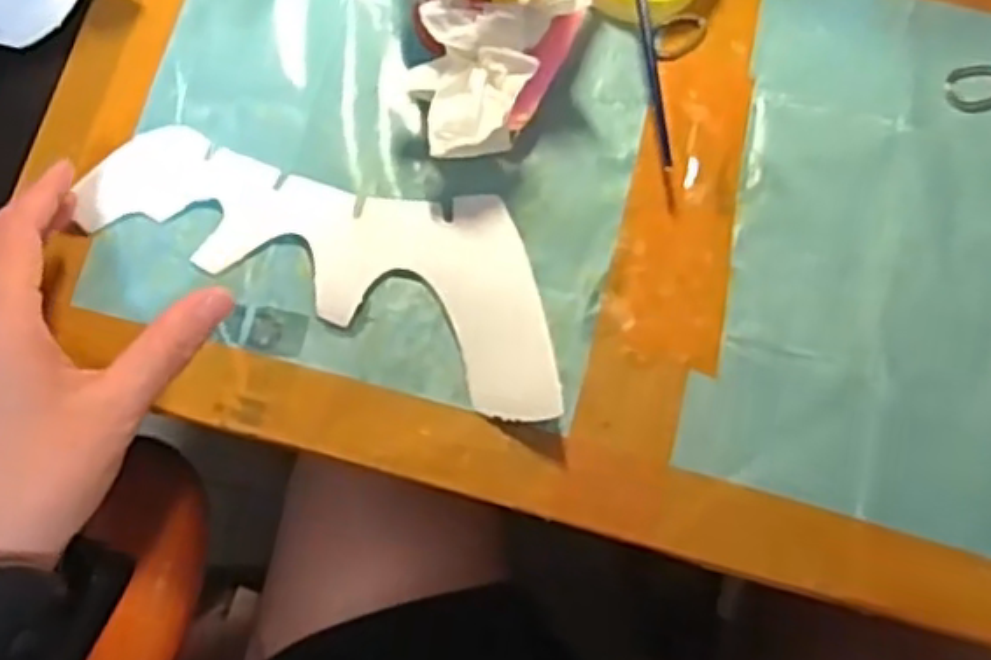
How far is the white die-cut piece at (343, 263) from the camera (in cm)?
43.7
